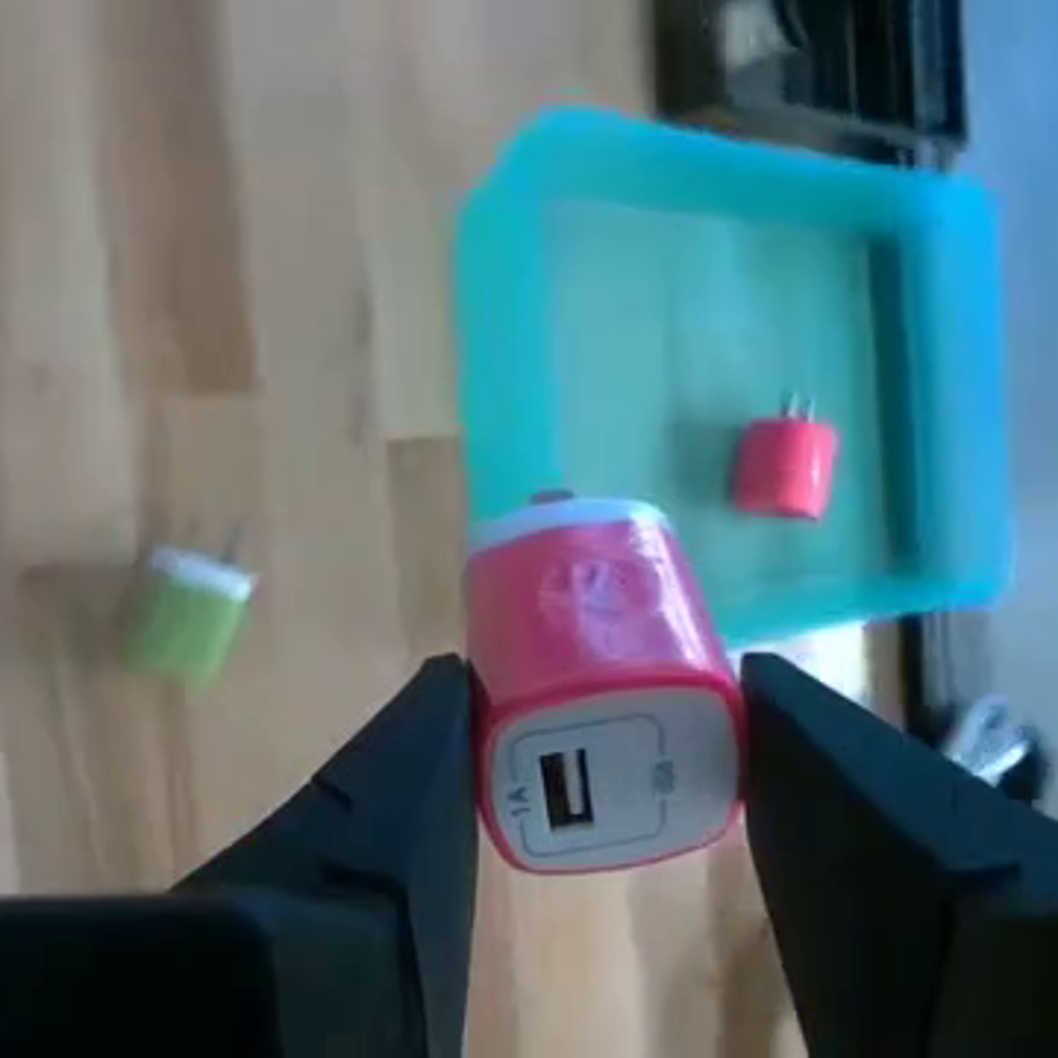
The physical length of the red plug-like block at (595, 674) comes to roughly 42 mm.
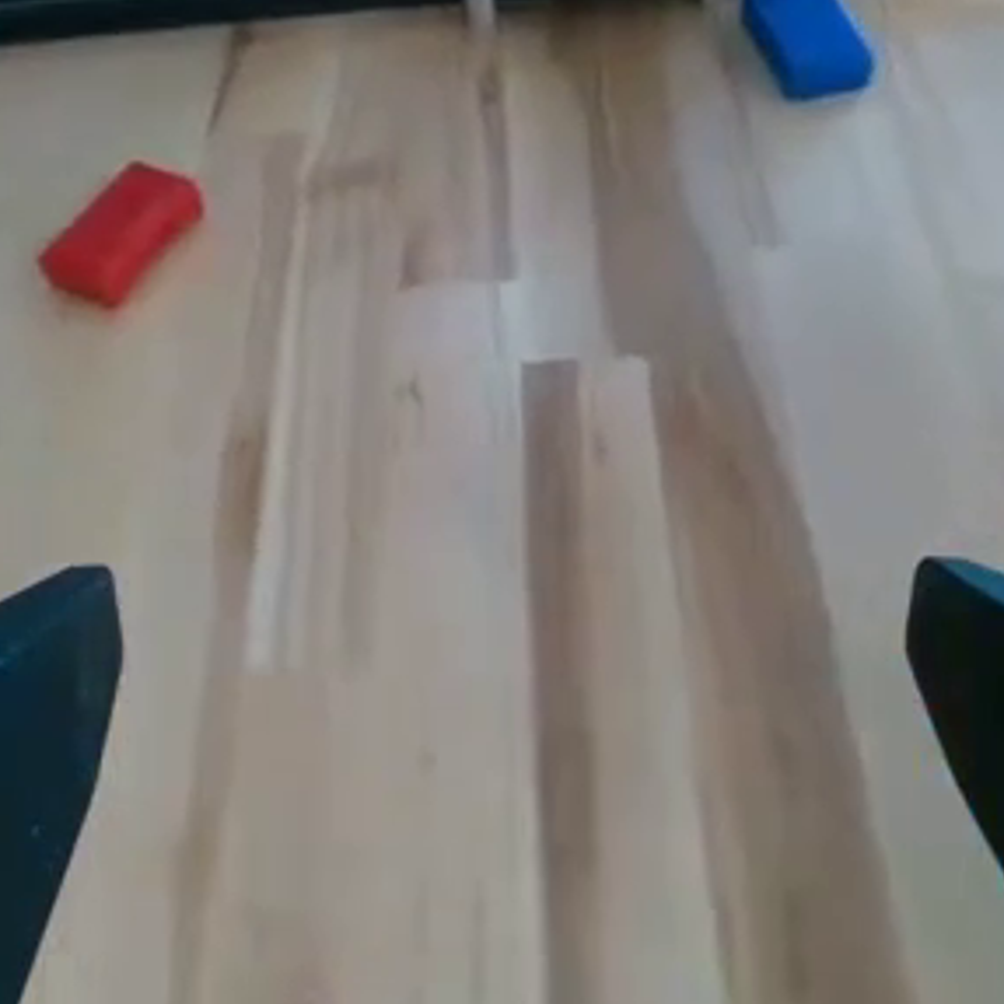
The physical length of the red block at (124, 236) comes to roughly 67 mm.
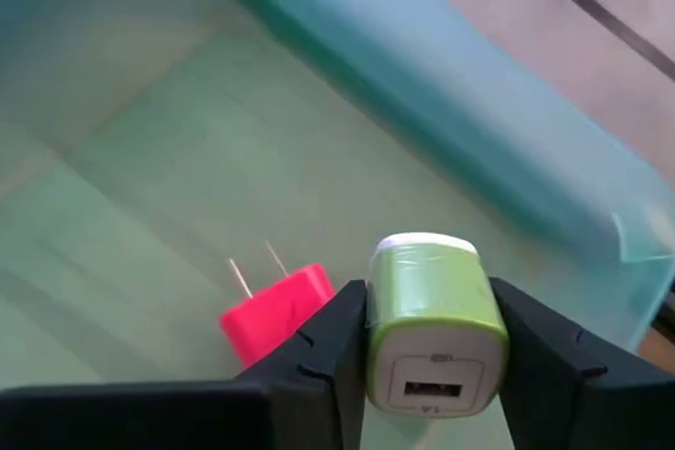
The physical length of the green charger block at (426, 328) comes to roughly 43 mm.
